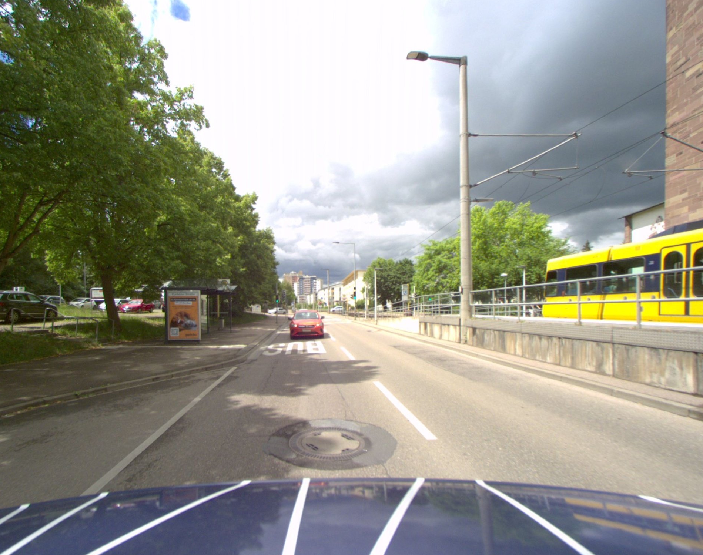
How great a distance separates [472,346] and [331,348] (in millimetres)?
5102

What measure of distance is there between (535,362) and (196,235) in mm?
12880

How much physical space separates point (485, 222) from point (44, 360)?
38.1 meters

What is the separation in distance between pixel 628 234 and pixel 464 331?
58444 millimetres

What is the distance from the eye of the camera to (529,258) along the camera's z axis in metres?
32.6

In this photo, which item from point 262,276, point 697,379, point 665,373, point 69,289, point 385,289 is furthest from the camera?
point 385,289

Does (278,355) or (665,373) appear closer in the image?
(665,373)

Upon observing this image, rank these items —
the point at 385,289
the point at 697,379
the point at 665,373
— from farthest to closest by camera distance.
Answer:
the point at 385,289 > the point at 665,373 > the point at 697,379

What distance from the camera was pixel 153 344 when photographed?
13388 mm

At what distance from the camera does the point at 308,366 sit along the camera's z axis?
9.49m

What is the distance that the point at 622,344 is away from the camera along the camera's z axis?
6.15m

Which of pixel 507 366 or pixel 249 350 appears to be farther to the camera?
pixel 249 350

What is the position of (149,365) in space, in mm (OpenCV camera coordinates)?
(-5744, 2471, 8652)

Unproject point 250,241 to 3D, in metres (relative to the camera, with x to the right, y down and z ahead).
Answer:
(-8.37, -2.88, 26.94)

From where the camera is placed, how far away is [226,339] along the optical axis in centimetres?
1555

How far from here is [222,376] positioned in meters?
8.00

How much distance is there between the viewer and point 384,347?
43.0 feet

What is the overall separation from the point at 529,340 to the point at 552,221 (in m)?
36.2

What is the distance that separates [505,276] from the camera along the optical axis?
33187 millimetres

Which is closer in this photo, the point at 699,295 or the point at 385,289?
the point at 699,295

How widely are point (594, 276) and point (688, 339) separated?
10557 mm

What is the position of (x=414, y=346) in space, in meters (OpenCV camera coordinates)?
(2.33, 2.71, 13.29)

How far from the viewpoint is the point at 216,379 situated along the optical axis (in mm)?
7635
